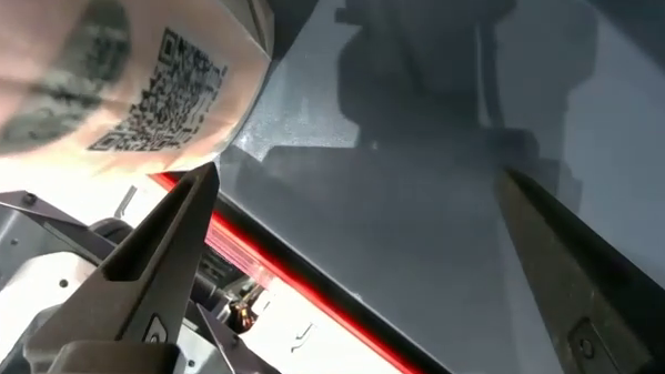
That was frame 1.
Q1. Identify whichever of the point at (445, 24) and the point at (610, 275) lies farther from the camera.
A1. The point at (445, 24).

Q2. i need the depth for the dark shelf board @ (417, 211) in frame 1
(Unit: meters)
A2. 0.142 m.

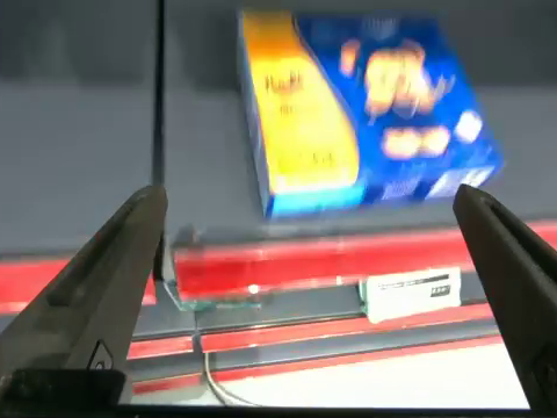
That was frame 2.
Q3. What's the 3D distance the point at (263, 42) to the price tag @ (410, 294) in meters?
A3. 0.530 m.

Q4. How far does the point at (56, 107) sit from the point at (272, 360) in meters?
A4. 0.578 m.

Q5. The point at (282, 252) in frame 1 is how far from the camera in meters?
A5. 0.149 m.

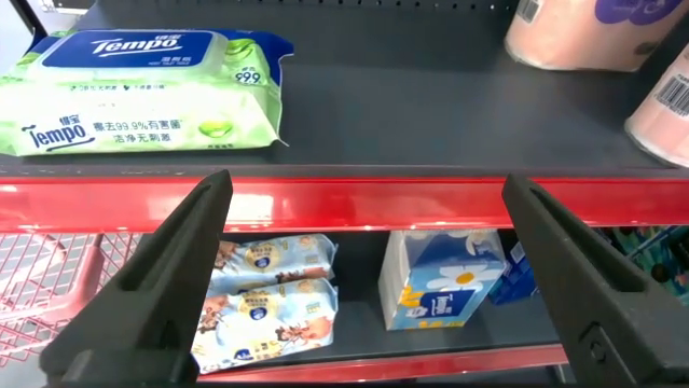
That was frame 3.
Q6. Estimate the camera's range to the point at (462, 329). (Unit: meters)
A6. 0.621 m.

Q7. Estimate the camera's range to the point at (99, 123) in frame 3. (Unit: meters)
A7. 0.225 m.

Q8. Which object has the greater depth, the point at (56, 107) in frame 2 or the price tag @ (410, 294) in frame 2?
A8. The price tag @ (410, 294) in frame 2.

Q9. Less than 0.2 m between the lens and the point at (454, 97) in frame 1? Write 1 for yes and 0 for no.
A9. 1

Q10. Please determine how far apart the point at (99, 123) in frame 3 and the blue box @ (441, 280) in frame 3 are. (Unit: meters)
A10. 0.426 m.

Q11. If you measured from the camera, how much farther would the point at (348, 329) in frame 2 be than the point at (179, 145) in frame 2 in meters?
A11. 0.401 m.

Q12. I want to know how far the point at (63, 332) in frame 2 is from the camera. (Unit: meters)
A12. 0.069 m.

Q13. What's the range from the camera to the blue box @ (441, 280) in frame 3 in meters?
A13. 0.489 m.

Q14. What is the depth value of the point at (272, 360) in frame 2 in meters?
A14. 0.706 m.

